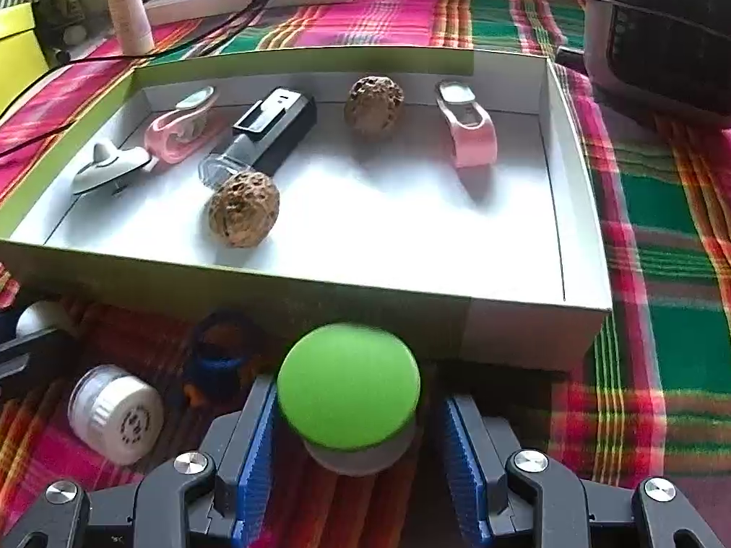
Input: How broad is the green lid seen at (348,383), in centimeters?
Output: approx. 3.3 cm
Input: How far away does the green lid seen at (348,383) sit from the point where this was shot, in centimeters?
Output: approx. 10.0 cm
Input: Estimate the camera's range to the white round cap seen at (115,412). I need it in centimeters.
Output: approx. 10.6 cm
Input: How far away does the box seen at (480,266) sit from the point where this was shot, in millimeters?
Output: approx. 153 mm
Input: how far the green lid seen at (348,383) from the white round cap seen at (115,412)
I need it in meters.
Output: approx. 0.067 m
